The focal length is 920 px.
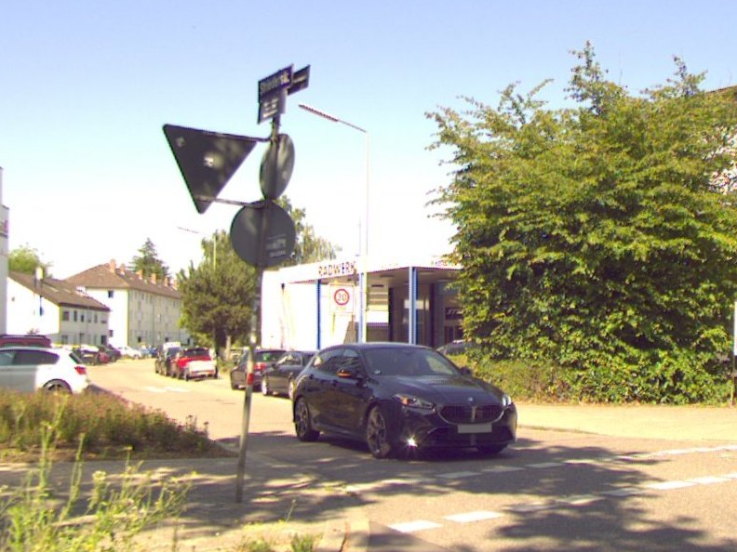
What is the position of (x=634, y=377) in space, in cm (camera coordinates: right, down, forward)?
(631, 234, 2162)

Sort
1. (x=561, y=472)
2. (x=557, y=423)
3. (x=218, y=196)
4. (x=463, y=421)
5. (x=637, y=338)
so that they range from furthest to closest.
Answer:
1. (x=637, y=338)
2. (x=557, y=423)
3. (x=463, y=421)
4. (x=561, y=472)
5. (x=218, y=196)

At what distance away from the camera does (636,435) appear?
48.8ft

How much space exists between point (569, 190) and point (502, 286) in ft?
11.1

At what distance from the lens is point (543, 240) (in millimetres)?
21866

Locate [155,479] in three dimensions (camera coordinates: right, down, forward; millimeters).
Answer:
(-2080, 1928, 9081)

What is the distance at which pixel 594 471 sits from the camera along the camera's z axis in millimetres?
9801

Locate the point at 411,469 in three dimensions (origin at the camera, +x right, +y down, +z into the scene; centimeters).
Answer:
(48, 203, 995)

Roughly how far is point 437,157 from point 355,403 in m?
12.6

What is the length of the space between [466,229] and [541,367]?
12.8 ft

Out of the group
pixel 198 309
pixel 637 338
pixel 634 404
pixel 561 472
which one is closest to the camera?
pixel 561 472

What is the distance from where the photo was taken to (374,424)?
11513 millimetres

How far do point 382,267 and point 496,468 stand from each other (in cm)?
3048

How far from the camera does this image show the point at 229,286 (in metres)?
55.2

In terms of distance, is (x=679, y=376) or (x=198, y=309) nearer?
(x=679, y=376)

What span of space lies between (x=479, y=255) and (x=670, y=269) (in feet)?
16.3

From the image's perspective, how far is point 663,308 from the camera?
72.6ft

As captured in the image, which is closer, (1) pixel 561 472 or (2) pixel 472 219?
(1) pixel 561 472

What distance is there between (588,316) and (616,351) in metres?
1.08

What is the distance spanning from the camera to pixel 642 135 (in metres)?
21.6

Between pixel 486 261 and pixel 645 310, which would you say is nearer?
pixel 645 310

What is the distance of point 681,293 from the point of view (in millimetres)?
21222

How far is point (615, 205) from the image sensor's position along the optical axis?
911 inches
